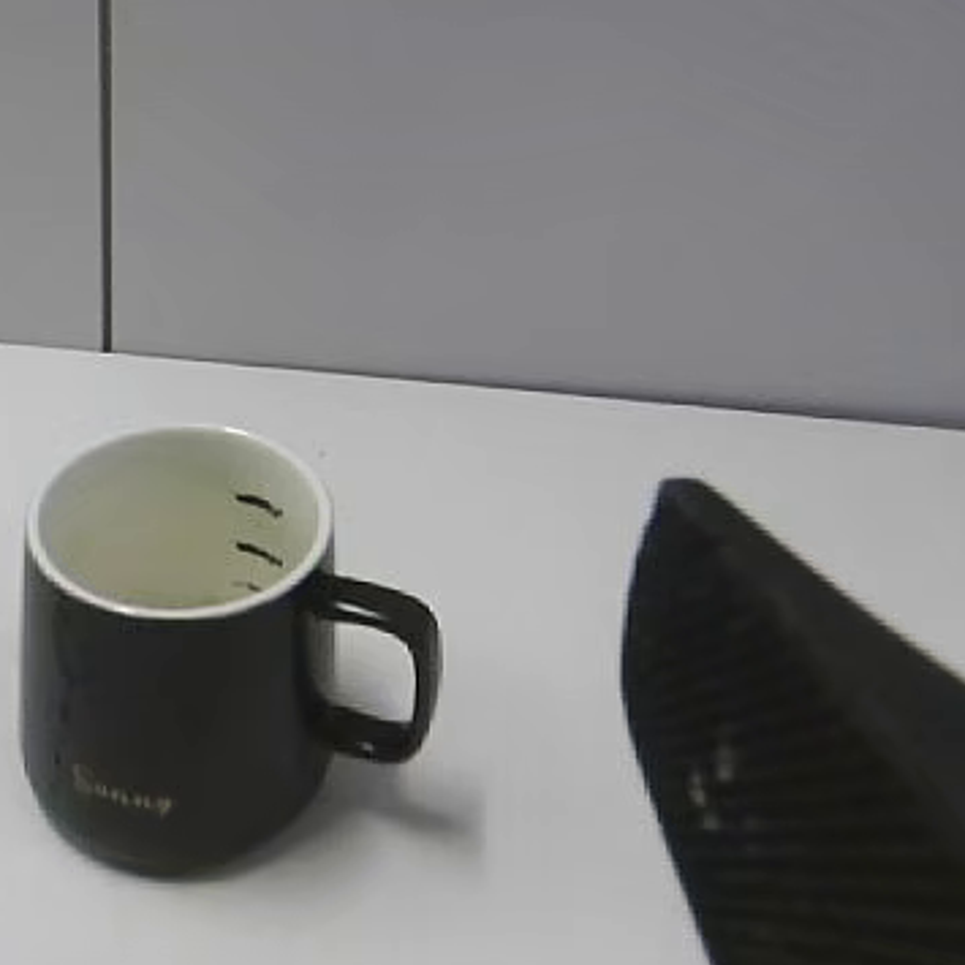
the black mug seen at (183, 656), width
97 millimeters
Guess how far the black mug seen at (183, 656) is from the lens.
318 millimeters
